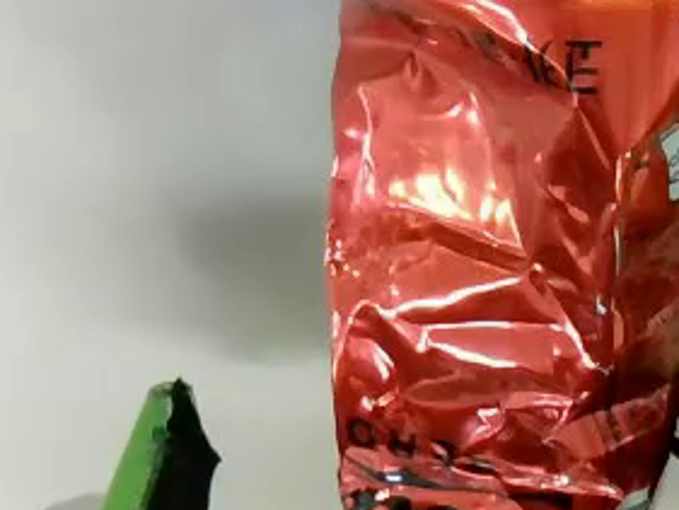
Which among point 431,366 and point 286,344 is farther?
point 286,344

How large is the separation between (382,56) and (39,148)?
0.09 metres

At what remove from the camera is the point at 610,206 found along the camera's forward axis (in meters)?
0.10

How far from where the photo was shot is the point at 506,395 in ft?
0.36

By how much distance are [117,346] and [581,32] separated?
0.414ft

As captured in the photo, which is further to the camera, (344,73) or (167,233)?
(167,233)

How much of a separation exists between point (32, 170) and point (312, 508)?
9.6 centimetres

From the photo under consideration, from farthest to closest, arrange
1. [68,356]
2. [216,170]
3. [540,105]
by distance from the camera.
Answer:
[68,356], [216,170], [540,105]

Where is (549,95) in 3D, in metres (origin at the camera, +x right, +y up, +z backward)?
(0.023, 0.018, -0.094)

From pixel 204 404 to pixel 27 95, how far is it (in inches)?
2.92

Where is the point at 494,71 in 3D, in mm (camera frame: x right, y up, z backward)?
(17, 21, -96)

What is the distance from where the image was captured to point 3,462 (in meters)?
0.22

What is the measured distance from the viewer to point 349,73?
10.8cm

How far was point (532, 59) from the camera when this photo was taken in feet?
0.30

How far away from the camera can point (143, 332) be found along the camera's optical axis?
179 mm

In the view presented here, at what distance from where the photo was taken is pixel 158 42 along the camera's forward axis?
14.3 cm

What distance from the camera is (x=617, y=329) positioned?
106 mm

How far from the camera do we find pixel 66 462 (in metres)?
0.21

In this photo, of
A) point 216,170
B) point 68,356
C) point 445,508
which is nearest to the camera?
point 445,508

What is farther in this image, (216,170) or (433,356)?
(216,170)

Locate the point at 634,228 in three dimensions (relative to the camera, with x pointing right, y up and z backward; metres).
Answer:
(0.035, 0.003, -0.100)

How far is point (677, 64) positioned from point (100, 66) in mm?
99
